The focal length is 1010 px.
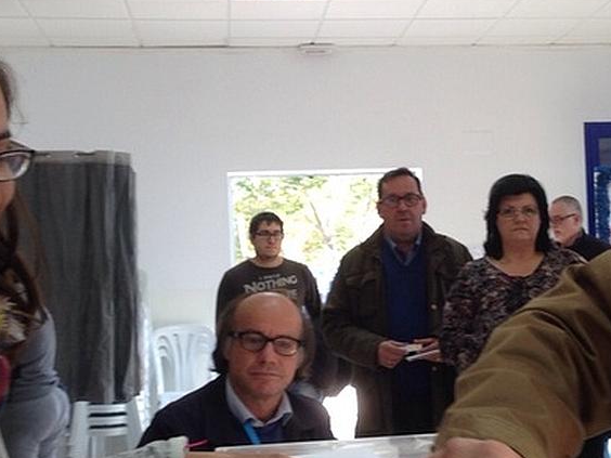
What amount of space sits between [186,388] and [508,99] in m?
2.99

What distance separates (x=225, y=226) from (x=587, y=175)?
8.48 feet

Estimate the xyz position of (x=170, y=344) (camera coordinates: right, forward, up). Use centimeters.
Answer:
(-88, 678, -76)

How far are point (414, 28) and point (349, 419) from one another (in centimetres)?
270

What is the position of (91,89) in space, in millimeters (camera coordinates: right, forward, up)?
(-1411, 6960, 929)

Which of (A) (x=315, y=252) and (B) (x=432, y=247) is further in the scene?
(A) (x=315, y=252)

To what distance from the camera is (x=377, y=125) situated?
7080mm

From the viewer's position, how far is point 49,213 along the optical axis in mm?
4122

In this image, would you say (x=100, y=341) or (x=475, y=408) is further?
(x=100, y=341)

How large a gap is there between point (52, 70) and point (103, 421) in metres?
3.37

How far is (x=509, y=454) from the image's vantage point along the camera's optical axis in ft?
2.67

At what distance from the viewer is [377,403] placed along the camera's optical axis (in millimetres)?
3642

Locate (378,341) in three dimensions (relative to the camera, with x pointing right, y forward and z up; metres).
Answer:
(0.26, 3.62, -0.40)

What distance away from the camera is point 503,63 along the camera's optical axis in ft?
23.4

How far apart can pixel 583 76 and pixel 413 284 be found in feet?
12.9

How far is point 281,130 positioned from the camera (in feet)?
23.1

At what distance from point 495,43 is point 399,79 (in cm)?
72

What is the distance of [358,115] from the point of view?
7.07 meters

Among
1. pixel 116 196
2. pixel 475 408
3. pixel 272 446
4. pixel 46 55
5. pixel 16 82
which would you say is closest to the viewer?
pixel 475 408

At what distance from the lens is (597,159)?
7115mm

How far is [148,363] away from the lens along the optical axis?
243 inches

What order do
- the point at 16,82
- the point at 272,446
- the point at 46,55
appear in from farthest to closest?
the point at 46,55 > the point at 272,446 > the point at 16,82

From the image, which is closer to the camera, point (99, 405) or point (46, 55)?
point (99, 405)
